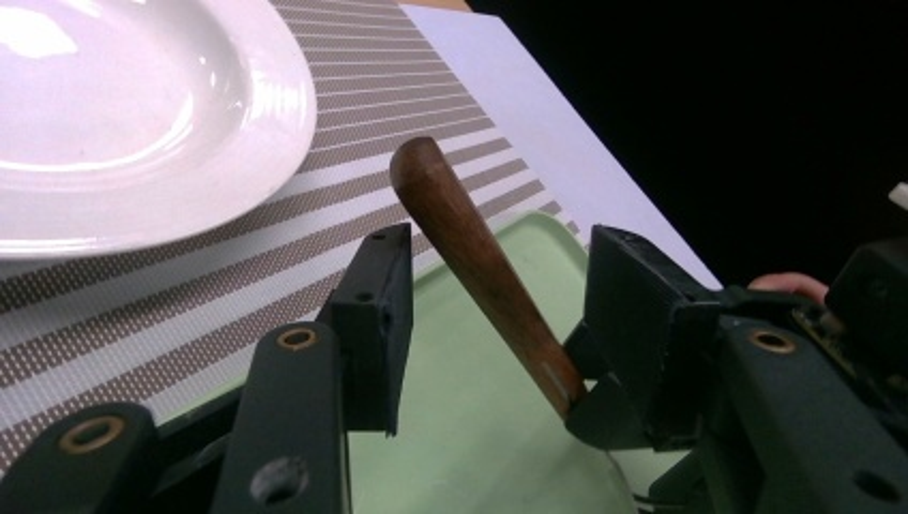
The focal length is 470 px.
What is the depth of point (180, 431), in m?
0.061
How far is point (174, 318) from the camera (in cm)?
17.3
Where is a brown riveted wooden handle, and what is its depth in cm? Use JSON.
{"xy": [472, 258], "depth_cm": 10.3}
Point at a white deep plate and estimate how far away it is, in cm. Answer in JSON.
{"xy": [131, 118], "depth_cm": 19.6}
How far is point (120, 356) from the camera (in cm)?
15.7
